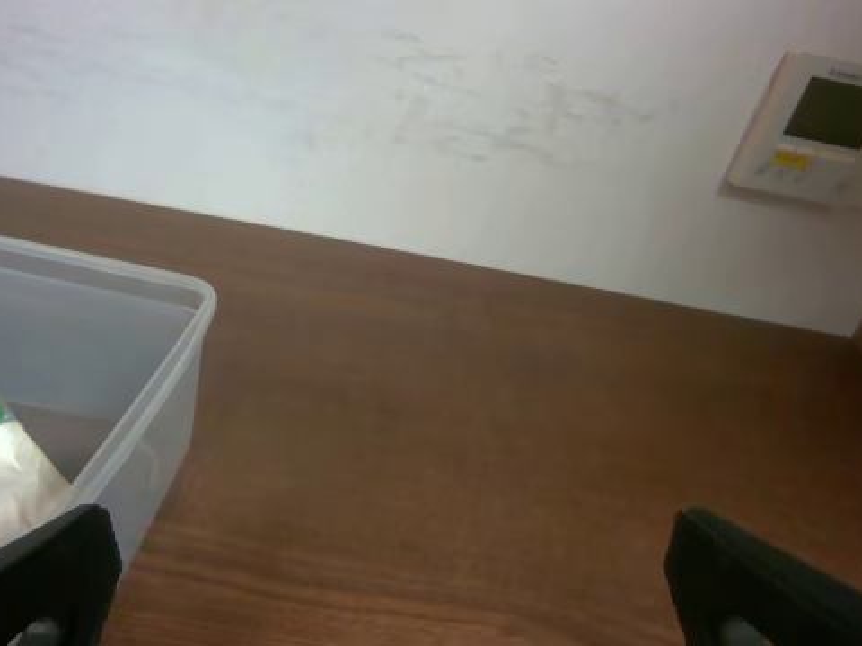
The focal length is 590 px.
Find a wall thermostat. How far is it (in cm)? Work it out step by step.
Location: (832, 115)
Edges: (808, 199), (838, 61)
Apparent span = sqrt((838 - 808)**2 + (199 - 61)**2) = 141 px
Physical span ~ 12.9 cm
Depth = focal length * physical span / apparent span = 590 * 12.9 / 141 = 54.0 cm
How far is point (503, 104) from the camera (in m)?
0.56
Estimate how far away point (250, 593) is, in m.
0.27
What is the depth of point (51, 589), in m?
0.08
